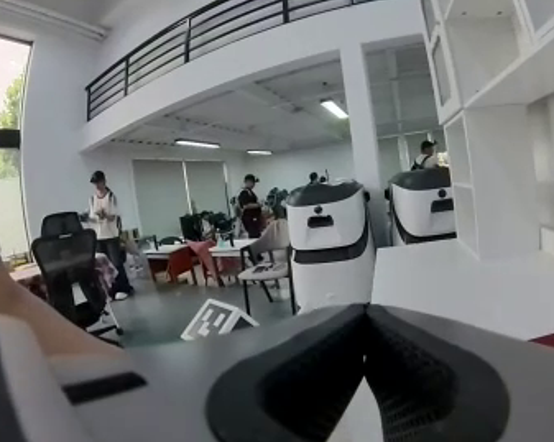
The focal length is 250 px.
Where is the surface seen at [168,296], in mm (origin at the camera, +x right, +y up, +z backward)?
(-1455, -992, -3408)

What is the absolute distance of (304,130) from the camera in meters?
4.466

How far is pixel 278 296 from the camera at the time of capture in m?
2.723

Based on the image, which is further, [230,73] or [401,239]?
[230,73]

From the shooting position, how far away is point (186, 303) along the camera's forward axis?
3.087m

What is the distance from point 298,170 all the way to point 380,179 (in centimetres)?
313.4

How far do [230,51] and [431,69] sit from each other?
2.361 m

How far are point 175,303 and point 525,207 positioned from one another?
347.4 cm

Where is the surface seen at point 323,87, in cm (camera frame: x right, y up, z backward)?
(57.1, 192.5, -326.6)

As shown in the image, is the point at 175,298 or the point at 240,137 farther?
the point at 240,137

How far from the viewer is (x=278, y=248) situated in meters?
2.296

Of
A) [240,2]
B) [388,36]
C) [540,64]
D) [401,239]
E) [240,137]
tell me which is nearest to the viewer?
[540,64]

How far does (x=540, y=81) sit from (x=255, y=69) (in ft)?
8.241

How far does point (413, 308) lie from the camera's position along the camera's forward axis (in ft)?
1.717

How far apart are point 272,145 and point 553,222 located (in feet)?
14.782

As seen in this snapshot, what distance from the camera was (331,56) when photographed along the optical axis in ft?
6.669

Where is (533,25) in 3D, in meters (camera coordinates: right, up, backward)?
(0.359, 0.297, -0.164)

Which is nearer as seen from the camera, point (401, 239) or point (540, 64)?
point (540, 64)

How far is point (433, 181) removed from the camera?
3.984 feet

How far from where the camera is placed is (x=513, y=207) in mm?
522

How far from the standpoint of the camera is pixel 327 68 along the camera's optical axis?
2.667 m

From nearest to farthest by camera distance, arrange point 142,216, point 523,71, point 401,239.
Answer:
point 523,71 → point 401,239 → point 142,216

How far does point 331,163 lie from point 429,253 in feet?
13.152
